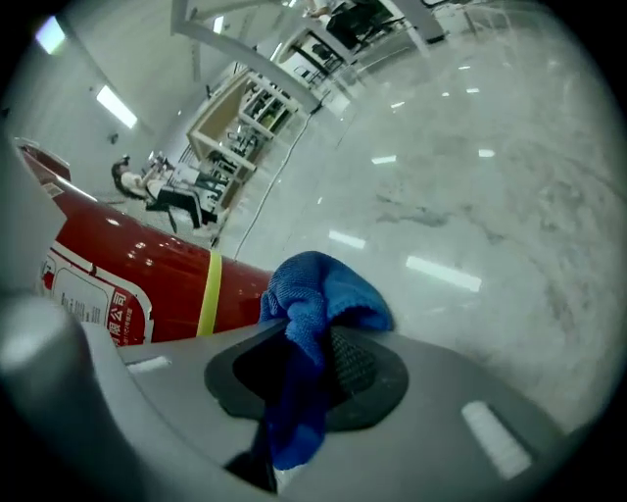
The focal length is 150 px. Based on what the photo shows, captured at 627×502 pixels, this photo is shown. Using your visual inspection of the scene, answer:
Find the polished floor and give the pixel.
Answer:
[442,271]

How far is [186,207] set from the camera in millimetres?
1217

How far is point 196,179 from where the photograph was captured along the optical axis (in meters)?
2.87

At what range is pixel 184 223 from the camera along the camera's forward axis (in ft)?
7.37
